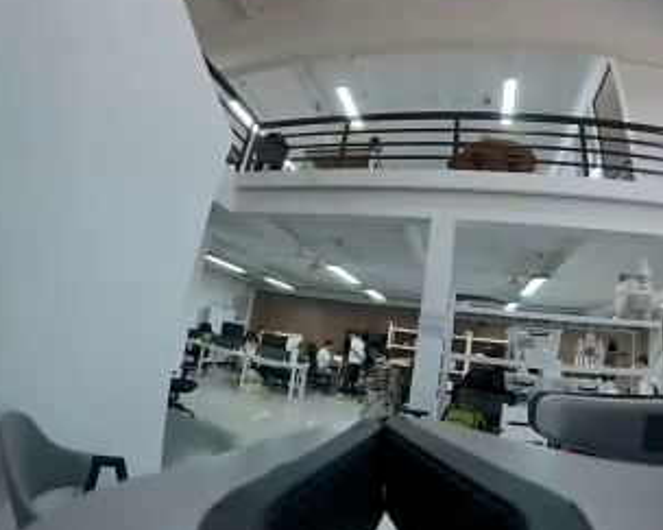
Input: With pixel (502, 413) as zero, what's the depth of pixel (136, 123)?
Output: -0.81 m
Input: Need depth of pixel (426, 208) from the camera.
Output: 3.02 m
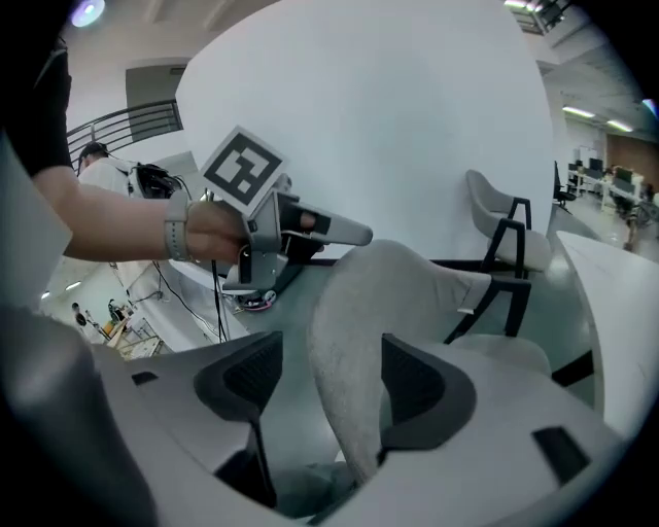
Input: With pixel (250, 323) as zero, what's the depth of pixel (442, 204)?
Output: -0.33 m
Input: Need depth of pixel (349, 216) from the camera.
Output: 1.28 m
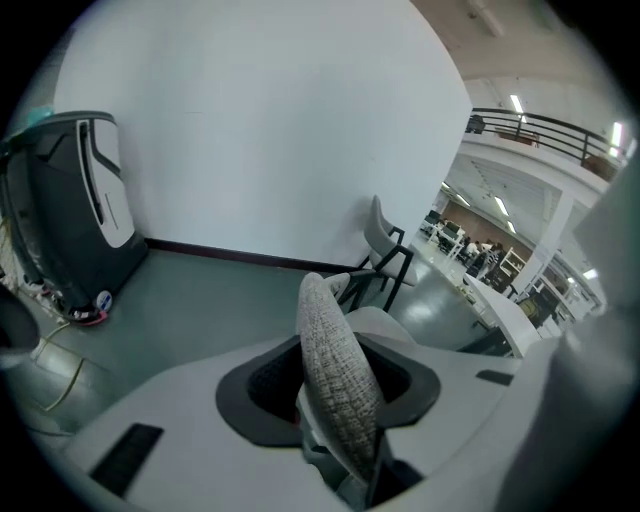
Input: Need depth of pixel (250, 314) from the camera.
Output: 0.80 m
